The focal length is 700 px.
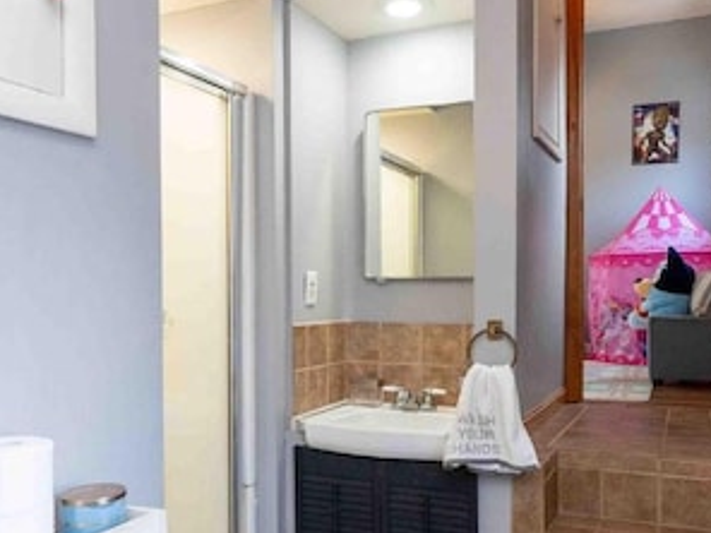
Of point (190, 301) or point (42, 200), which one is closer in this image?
point (42, 200)

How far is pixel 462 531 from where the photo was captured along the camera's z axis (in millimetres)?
2091

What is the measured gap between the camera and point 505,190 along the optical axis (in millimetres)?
2215

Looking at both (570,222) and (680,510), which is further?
(570,222)

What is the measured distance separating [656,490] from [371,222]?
1388mm

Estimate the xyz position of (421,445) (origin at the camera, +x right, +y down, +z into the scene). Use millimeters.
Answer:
(201, 554, 2122)

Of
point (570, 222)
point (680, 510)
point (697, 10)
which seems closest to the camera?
point (680, 510)

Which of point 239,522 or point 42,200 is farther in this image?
point 239,522

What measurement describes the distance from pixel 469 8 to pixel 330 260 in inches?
41.5

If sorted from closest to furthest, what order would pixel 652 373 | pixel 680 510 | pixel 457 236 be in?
pixel 680 510
pixel 457 236
pixel 652 373

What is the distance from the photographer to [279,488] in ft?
7.75

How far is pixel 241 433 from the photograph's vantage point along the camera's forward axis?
7.64 ft

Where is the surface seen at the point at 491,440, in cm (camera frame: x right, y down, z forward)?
(39, 51, 200)

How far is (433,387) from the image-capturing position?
2.60 meters

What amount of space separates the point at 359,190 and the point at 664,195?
3269mm

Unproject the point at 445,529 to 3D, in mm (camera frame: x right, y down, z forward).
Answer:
(275, 811, 2107)

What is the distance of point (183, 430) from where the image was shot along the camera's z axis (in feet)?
7.06

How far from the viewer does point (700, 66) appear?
514 cm

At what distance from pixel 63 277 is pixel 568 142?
8.48ft

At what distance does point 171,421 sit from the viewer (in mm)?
2115

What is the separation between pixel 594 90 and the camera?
17.9 ft

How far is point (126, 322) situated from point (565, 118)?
8.21 feet

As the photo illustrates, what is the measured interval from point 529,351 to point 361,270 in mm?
733
